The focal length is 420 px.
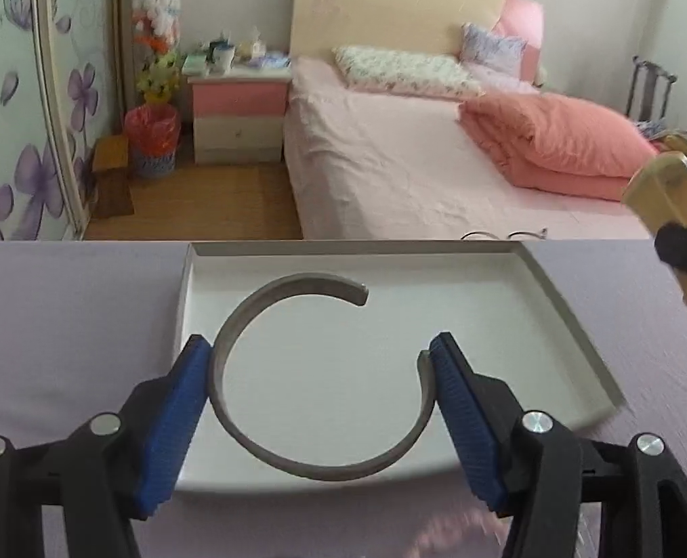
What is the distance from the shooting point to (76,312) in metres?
0.299

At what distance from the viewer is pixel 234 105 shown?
1.731 m

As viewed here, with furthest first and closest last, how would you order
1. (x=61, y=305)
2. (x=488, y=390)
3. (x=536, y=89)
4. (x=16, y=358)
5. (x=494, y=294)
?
(x=536, y=89) → (x=494, y=294) → (x=61, y=305) → (x=16, y=358) → (x=488, y=390)

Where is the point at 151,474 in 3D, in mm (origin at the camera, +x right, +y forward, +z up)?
(-35, 67, -38)

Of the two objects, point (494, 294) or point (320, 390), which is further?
point (494, 294)

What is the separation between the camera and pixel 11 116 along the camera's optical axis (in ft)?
2.715

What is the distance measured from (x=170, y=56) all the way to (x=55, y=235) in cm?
102.4

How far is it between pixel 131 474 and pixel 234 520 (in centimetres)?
18.6

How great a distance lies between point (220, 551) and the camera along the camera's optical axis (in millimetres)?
197

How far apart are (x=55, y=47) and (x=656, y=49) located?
11.952 feet

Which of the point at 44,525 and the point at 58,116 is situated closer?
the point at 44,525

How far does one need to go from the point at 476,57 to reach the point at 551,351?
6.888 ft

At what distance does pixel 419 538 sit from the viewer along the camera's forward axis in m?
0.216

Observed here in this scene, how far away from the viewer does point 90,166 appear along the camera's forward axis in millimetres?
1484

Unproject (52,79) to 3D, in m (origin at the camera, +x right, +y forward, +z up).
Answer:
(-0.948, 0.994, 0.630)

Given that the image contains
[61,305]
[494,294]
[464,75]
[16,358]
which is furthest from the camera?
[464,75]

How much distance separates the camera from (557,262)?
1.494ft

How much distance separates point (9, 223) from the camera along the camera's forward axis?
88.6cm

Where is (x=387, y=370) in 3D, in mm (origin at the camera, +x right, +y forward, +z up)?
(34, 313, -70)

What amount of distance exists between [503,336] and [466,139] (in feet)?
4.268

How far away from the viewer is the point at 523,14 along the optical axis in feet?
6.314

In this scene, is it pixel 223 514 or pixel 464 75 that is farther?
pixel 464 75

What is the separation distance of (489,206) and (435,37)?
4.468 ft
